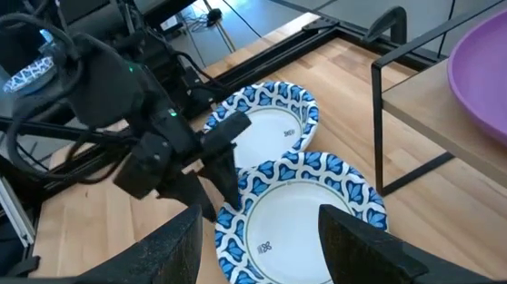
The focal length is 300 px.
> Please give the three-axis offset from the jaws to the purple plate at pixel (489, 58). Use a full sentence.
In gripper coordinates, the offset from the fingertips to the purple plate is 0.182 meters to the right, 0.054 meters up and 0.142 meters forward.
